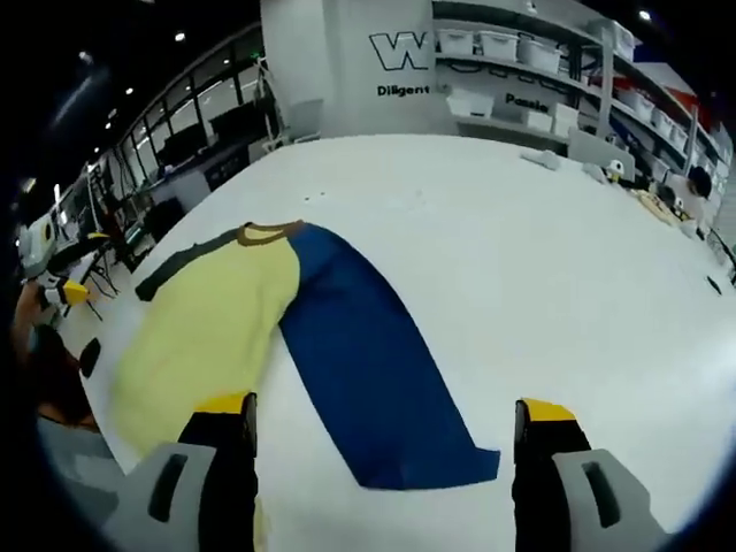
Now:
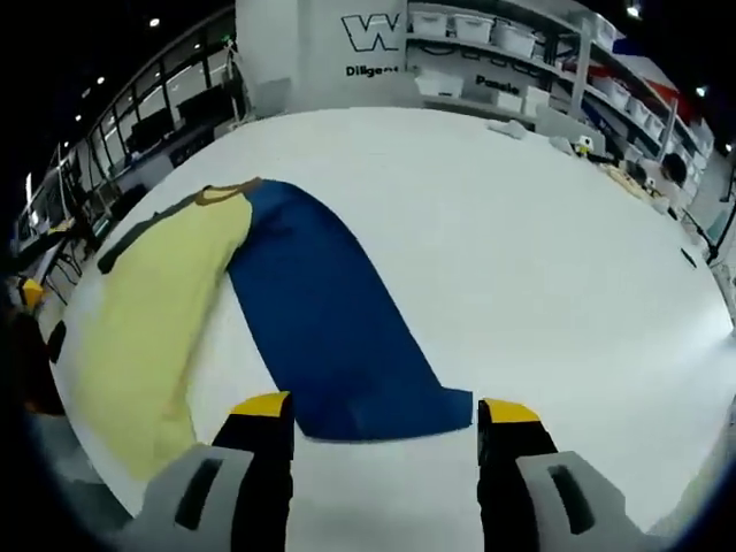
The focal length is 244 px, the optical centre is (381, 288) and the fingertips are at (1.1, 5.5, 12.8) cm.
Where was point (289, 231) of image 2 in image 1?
[337, 288]
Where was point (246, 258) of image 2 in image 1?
[297, 313]
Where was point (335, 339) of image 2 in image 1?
[384, 401]
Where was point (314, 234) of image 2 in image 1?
[360, 290]
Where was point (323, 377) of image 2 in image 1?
[373, 435]
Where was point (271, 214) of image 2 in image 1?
[320, 270]
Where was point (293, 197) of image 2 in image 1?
[339, 250]
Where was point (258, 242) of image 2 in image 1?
[307, 296]
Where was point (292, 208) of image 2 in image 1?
[339, 263]
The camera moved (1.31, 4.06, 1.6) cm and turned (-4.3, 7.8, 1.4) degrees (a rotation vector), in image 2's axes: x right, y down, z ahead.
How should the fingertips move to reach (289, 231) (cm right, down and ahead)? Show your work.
Match in image 1: (337, 288)
Lens distortion: too large to triangulate
Estimated depth: about 23.6 cm
Right of the camera: about -9.6 cm
Down from the camera: about -5.9 cm
Offset = (right, down, depth) - fingertips = (-9.6, -5.9, 23.6) - (1.1, 5.5, 12.8) = (-10.7, -11.4, 10.8) cm
Is that point where the fingertips would close? no
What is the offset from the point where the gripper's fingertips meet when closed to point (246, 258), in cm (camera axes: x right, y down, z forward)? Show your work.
Match in image 1: (297, 313)
Lens distortion: too large to triangulate
Estimated depth: about 21.3 cm
Right of the camera: about -13.3 cm
Down from the camera: about -3.0 cm
Offset = (right, down, depth) - fingertips = (-13.3, -3.0, 21.3) - (1.1, 5.5, 12.8) = (-14.4, -8.5, 8.5) cm
Is that point where the fingertips would close? no
